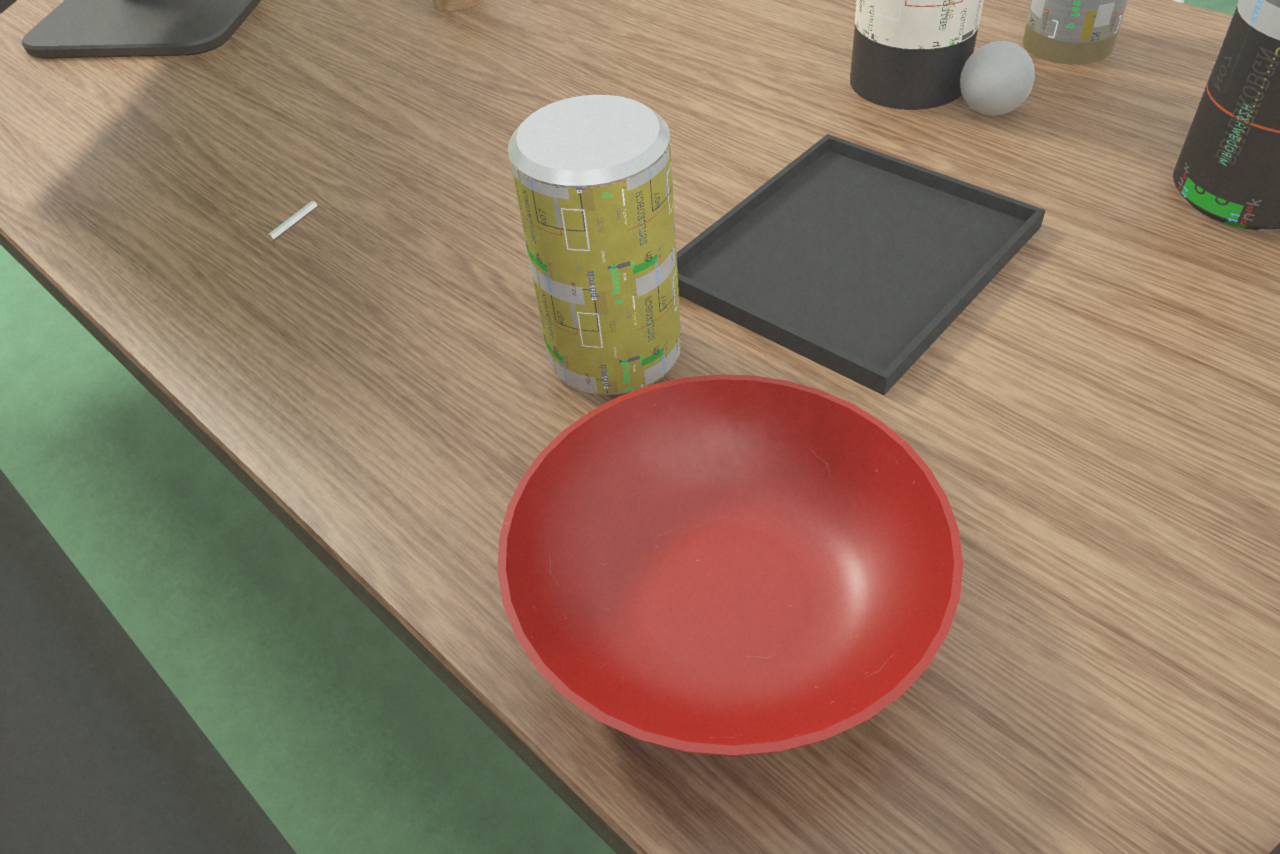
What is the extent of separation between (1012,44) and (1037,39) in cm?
8.3

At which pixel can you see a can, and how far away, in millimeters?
(600,239), 388 millimeters

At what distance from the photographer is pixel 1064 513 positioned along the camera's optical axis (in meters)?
0.39

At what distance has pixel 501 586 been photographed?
1.105 feet

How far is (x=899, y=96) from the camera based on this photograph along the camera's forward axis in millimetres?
608

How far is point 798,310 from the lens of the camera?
485 millimetres

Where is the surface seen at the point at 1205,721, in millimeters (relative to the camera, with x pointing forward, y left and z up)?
(330, -194, -101)

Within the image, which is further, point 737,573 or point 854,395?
point 854,395

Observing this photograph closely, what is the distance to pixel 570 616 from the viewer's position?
0.36 metres

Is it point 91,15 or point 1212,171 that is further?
point 91,15

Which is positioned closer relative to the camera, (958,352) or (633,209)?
(633,209)

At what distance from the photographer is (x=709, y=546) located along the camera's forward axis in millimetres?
390

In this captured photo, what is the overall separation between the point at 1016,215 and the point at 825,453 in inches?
8.74

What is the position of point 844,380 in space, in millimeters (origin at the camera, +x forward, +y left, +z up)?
(454, -96, 22)

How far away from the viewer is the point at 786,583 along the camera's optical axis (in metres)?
0.38

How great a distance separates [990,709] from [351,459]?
0.29 meters

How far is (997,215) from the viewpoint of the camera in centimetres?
52.7

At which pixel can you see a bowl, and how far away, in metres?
(730, 564), 0.383 metres

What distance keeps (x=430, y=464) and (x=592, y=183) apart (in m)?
0.15
